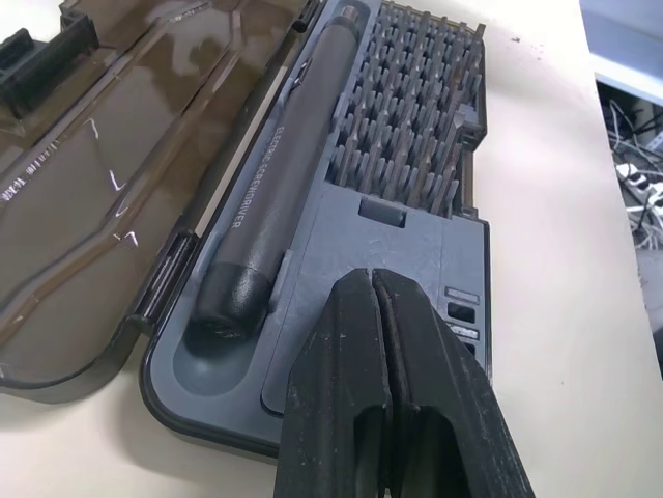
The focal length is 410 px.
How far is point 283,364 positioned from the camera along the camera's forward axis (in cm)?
9.0

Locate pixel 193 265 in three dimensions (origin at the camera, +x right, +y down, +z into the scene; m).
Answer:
(-0.035, 0.003, 0.102)

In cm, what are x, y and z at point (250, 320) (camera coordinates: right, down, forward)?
(-1.8, 1.5, 9.1)

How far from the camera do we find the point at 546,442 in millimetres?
105

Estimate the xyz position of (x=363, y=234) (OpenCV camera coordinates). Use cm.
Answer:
(0.9, -0.5, 11.6)

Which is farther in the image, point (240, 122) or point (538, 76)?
point (538, 76)

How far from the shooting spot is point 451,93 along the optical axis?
0.17 m

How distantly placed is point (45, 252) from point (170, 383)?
52mm

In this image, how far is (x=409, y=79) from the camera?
16.6cm

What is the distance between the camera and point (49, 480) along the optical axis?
0.08 metres

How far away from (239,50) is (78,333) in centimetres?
13.4

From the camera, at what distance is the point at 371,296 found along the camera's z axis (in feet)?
0.27

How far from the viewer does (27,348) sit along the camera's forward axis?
0.300 feet

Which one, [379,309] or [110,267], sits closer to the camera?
[379,309]

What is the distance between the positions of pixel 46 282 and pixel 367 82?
12.6 cm

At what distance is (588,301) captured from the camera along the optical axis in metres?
0.14

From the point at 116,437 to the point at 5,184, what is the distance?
0.261ft

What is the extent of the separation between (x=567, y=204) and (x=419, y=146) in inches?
2.69

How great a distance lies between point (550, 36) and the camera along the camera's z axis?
9.83 inches

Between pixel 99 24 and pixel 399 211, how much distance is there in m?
0.14

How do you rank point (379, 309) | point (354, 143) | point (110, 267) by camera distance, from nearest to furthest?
1. point (379, 309)
2. point (110, 267)
3. point (354, 143)

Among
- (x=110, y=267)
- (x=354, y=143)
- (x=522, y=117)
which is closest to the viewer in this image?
(x=110, y=267)

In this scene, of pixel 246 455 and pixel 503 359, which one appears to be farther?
pixel 503 359
